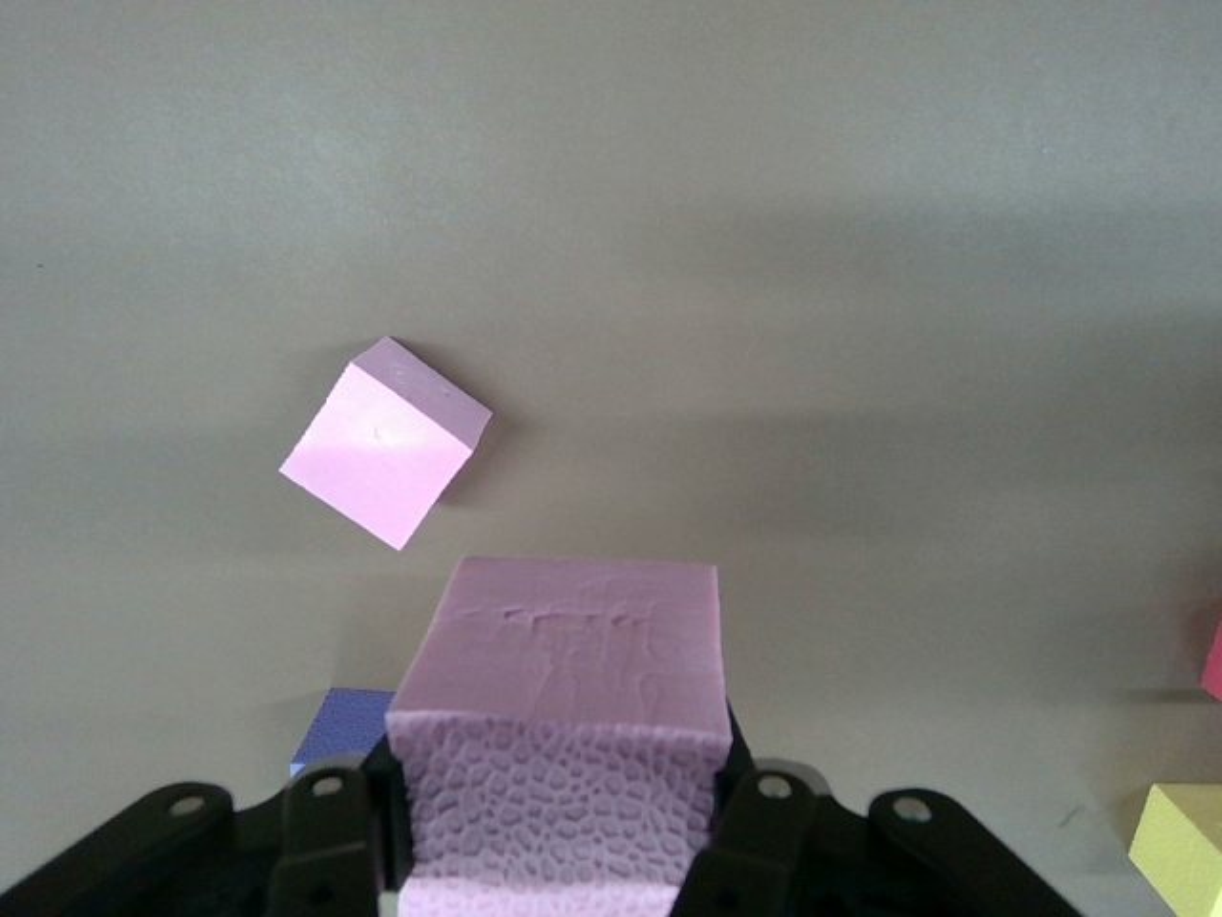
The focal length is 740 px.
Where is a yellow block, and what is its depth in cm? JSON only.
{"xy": [1177, 841], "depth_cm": 44.0}
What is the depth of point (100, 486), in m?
0.377
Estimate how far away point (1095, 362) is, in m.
0.366
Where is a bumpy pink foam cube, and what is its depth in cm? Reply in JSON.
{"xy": [392, 434], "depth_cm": 31.0}
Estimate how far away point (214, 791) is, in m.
0.100
